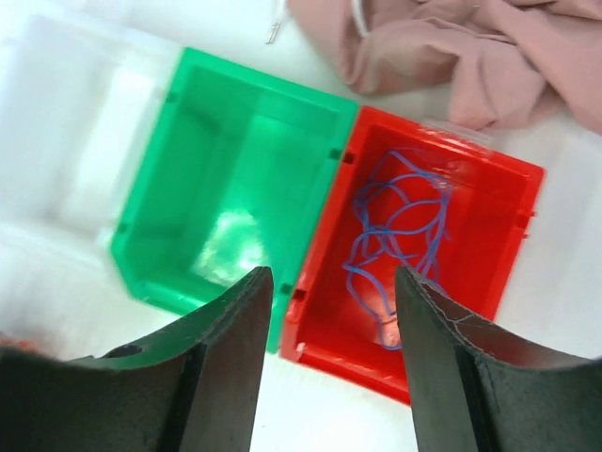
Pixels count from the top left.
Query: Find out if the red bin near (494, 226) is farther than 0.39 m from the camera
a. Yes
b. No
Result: b.
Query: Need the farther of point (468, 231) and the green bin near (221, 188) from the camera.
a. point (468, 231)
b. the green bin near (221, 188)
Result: b.
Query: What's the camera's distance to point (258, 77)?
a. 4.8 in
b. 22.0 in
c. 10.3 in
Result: c.
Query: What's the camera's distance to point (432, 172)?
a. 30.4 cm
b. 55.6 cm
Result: a.
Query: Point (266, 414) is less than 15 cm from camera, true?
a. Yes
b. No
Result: b.
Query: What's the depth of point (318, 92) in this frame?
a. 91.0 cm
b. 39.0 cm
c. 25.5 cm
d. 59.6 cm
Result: c.
